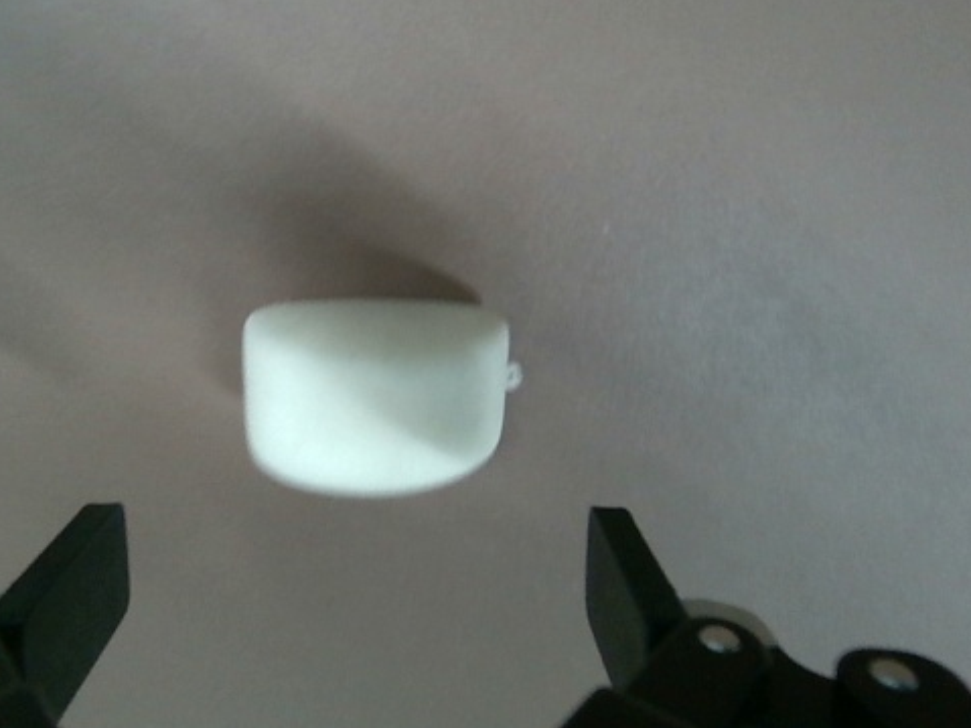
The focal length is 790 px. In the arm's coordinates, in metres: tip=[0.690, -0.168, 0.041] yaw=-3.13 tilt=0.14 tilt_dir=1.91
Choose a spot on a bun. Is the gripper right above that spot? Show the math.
Bun: at (380, 394)
Going straight down, the gripper lands at: (359, 444)
Gap right in the picture ≈ 0.006 m
Gap up in the picture ≈ 0.028 m
Picture right, in the arm's axes = (cos(yaw), sin(yaw)) = (cos(-3.13), sin(-3.13)) = (-1.000, -0.012)
Picture up, in the arm's axes = (-sin(yaw), cos(yaw)) = (0.012, -1.000)
Move = gap right · picture right + gap up · picture up = 0.006 · (-1.000, -0.012) + 0.028 · (0.012, -1.000) = (-0.006, -0.028) m
Target = tip + move = (0.690, -0.168) + (-0.006, -0.028) = (0.684, -0.196) m
Length of the move = √((-0.006)² + (-0.028)²) = 0.029 m
Lined up (within 0.02 m)? 0.029 ≥ 0.02, so no
